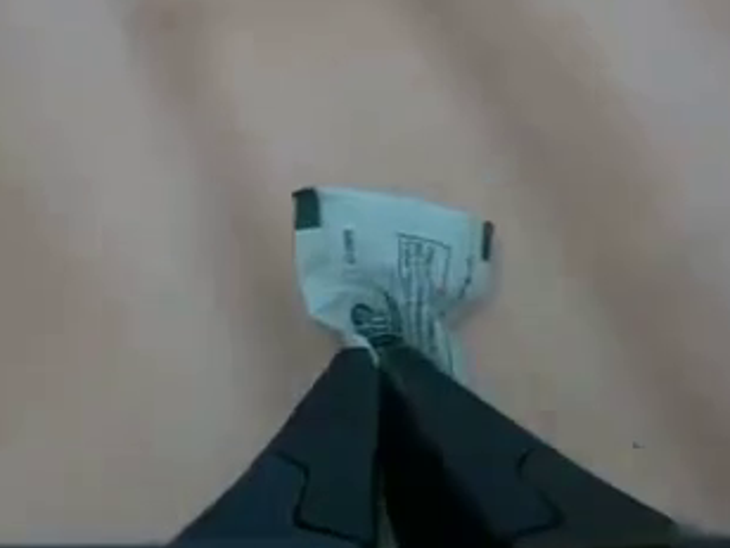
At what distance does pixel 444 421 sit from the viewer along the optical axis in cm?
8.2

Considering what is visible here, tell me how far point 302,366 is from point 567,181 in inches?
1.99

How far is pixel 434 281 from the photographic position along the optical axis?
11.6cm

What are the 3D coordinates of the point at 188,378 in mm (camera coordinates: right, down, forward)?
(-27, 16, 114)

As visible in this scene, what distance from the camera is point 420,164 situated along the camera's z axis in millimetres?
125

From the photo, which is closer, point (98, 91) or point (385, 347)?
point (385, 347)

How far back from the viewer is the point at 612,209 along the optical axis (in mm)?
121

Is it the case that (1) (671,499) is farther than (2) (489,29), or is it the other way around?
(2) (489,29)

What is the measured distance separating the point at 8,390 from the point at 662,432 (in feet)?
0.31

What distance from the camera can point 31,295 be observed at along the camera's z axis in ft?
0.40

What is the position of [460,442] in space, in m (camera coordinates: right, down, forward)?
(0.009, 0.016, 0.077)

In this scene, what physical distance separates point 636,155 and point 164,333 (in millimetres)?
79

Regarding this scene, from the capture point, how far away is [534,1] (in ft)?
0.45

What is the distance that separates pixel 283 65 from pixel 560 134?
4.9cm

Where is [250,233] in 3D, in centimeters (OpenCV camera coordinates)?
(-1.9, -0.7, 12.2)

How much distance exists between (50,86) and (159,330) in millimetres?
54

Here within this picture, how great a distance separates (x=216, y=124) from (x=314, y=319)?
0.130 ft

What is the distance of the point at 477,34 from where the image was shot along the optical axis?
134 mm

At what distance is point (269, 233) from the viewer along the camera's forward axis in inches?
4.82

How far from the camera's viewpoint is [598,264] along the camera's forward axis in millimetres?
118

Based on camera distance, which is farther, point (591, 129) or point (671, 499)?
point (591, 129)
